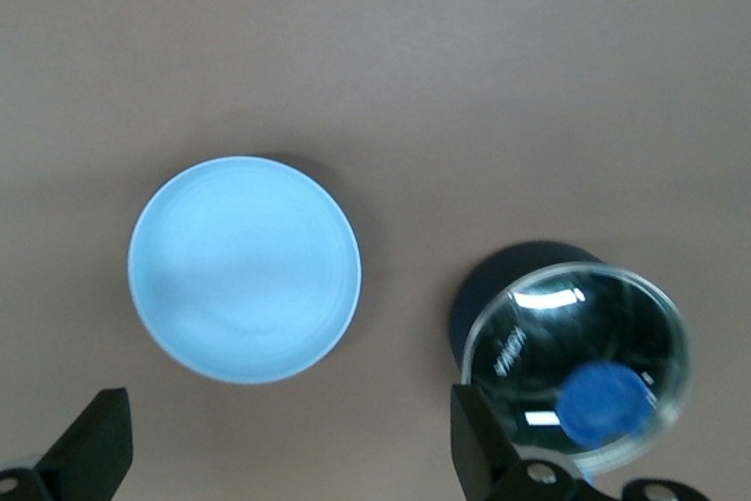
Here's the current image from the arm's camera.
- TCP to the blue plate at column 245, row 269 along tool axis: 0.316m.
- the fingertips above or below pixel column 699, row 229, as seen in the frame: Below.
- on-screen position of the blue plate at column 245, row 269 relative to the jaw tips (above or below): Above.
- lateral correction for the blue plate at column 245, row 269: Left.
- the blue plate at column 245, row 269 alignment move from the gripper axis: Left: 0.058m / down: 0.040m.
